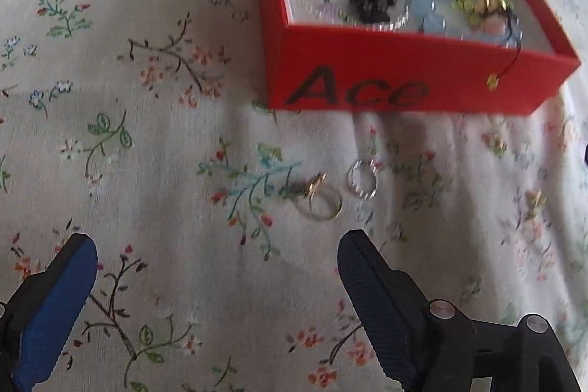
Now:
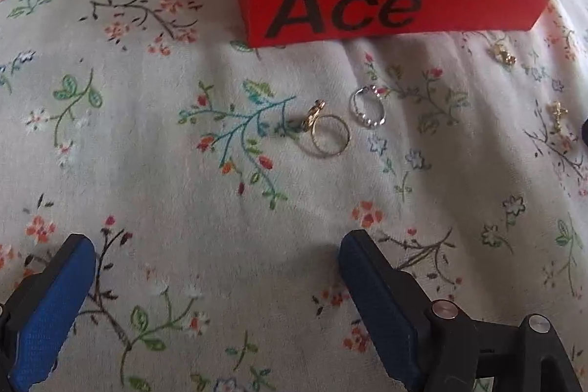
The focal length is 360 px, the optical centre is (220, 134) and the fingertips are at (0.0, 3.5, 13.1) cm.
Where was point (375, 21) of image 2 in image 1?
[384, 101]
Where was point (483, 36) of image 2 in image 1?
[482, 122]
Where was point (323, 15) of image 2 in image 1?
[339, 93]
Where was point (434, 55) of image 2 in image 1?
[431, 138]
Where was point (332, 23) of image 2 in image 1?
[345, 99]
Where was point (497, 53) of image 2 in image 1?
[491, 139]
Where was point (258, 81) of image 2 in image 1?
[271, 145]
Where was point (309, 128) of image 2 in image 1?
[308, 195]
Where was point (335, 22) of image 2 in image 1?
[348, 99]
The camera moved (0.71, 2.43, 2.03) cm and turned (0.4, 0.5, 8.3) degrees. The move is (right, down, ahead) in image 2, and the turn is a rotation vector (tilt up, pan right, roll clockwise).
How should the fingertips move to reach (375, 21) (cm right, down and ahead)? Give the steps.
Same point in image 1: (384, 101)
Lens distortion: too large to triangulate
Estimated depth: about 14.5 cm
Right of the camera: about 6.9 cm
Down from the camera: about -5.0 cm
From the fingertips = (right, down, depth) - fingertips = (6.9, -5.0, 14.5) - (0.0, 3.5, 13.1) = (6.9, -8.5, 1.4) cm
Between the fingers? no
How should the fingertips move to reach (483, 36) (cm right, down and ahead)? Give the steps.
Same point in image 1: (482, 122)
Lens distortion: too large to triangulate
Estimated depth: about 15.0 cm
Right of the camera: about 14.2 cm
Down from the camera: about -5.2 cm
From the fingertips = (right, down, depth) - fingertips = (14.2, -5.2, 15.0) - (0.0, 3.5, 13.1) = (14.2, -8.7, 1.9) cm
Between the fingers? no
